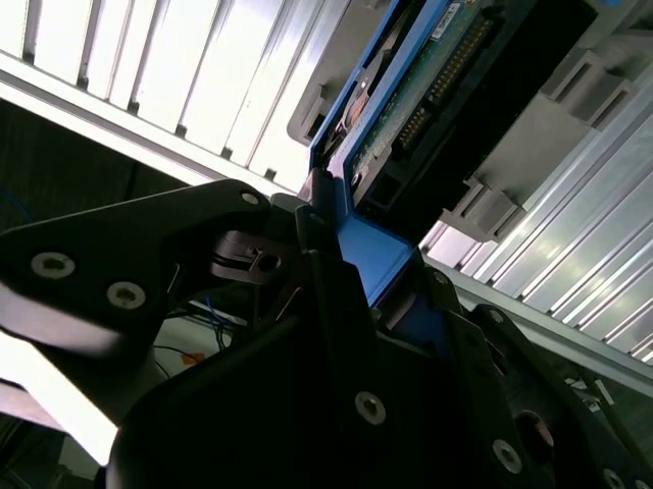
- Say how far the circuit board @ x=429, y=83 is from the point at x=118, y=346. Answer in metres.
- roughly 0.107 m
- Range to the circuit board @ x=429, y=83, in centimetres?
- roughly 12.1 cm
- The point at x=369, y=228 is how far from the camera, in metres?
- roughly 0.132 m
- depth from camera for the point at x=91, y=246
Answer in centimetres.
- roughly 7.6 cm
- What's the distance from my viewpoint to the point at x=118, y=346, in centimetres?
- roughly 6.7 cm
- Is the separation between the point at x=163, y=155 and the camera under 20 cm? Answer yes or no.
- no
